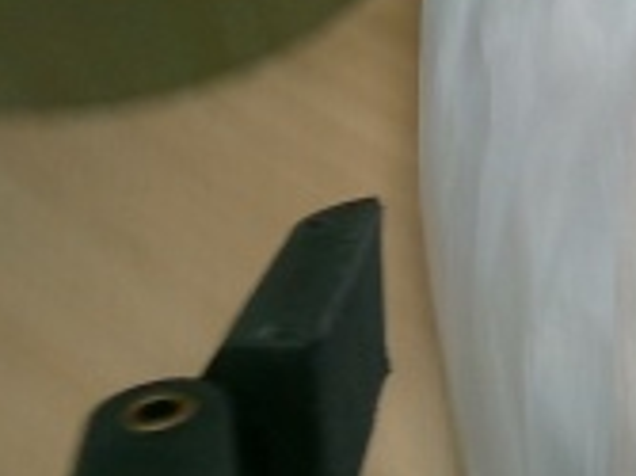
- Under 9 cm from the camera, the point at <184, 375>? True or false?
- false
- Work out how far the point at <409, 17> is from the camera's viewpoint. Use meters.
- 0.192 m
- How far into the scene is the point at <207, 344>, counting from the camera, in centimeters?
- 15.4 cm
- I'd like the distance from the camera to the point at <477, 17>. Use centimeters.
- 18.8 cm
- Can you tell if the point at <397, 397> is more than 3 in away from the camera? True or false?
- true
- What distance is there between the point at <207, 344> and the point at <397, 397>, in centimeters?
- 3.6 cm
